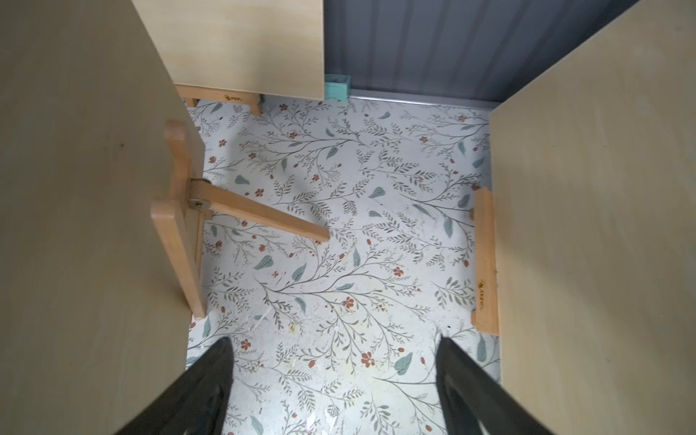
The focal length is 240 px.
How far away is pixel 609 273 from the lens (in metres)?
0.223

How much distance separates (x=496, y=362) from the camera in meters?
0.339

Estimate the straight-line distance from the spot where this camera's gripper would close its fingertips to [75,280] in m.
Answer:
0.166

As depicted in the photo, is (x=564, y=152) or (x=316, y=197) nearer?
(x=564, y=152)

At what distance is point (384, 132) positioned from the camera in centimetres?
49.1

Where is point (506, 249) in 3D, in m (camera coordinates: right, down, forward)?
(0.226, 0.044, 0.325)

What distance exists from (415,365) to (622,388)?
7.87 inches

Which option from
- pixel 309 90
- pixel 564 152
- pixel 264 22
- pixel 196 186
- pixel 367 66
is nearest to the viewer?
pixel 196 186

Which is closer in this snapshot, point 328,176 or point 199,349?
point 199,349

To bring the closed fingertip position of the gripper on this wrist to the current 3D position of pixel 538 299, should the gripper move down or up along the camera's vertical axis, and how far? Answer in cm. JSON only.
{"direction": "down", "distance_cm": 3.9}

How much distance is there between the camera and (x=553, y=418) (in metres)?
0.240

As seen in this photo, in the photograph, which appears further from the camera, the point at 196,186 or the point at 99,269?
the point at 196,186

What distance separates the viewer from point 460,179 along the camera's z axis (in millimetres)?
445

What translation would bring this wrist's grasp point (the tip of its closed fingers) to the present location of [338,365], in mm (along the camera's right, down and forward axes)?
(2, 152, 253)

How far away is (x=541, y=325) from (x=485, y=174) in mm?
261

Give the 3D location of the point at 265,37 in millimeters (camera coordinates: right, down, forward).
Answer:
(-119, -274, 406)

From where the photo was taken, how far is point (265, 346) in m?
0.362

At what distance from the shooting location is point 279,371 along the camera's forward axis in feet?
1.145

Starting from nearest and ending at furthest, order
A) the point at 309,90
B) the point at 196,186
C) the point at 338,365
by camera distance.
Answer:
the point at 196,186 → the point at 338,365 → the point at 309,90

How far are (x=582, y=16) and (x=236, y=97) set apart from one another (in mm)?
578

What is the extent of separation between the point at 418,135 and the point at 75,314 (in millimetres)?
508

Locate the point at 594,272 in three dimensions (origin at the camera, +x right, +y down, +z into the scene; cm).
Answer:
(24.6, 5.3, 23.3)

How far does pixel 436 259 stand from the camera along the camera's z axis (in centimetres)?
39.5

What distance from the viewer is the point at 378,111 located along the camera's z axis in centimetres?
51.2

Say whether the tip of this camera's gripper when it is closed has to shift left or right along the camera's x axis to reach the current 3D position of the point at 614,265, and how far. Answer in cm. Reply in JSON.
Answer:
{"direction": "right", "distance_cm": 25.2}

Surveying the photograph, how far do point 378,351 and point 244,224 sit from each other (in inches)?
11.55

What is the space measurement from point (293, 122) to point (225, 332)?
38.2 cm
